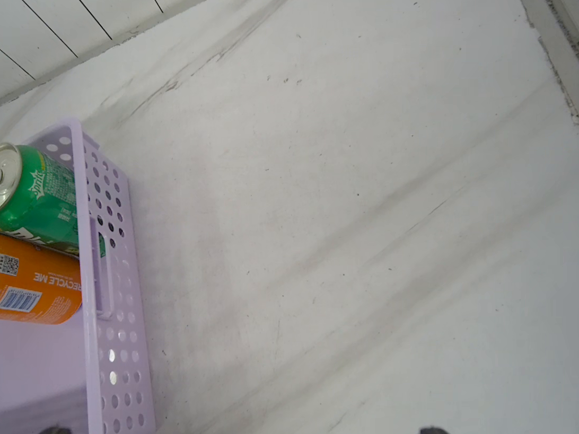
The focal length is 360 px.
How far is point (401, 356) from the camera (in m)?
0.24
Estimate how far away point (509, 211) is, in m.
0.24
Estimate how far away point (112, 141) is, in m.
0.40
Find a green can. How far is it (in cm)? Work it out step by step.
Position in the image: (22, 194)
Edge pixels: (17, 236), (43, 153)
Size in the image = √((43 − 17)² + (236 − 153)²) = 87 px
Real size ≈ 6.3 cm
Depth = focal length × real size / size in the image = 360 × 6.3 / 87 = 26.1 cm
